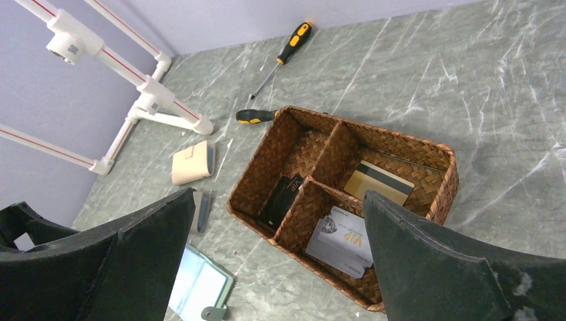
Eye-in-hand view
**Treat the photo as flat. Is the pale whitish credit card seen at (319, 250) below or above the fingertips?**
below

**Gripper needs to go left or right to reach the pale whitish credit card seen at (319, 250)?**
right

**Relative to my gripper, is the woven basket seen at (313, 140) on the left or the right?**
right

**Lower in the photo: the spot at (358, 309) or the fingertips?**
the spot at (358, 309)

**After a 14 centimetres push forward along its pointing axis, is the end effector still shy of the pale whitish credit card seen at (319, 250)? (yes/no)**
no

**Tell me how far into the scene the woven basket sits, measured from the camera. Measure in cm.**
50.1 centimetres

